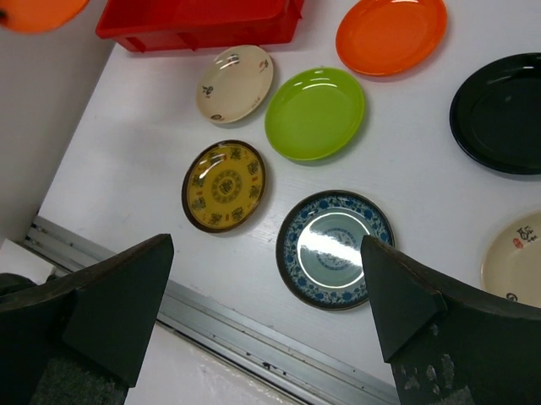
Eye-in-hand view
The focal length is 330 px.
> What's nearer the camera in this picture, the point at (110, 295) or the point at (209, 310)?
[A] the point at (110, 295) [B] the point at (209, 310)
A
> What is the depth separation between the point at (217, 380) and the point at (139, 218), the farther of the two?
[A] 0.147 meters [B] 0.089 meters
A
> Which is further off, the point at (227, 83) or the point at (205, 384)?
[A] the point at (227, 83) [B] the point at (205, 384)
A
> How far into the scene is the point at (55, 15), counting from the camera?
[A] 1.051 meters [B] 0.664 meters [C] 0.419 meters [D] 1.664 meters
C
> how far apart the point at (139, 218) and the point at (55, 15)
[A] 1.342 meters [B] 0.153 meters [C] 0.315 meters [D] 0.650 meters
C
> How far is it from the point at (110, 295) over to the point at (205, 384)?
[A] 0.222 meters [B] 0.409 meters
B
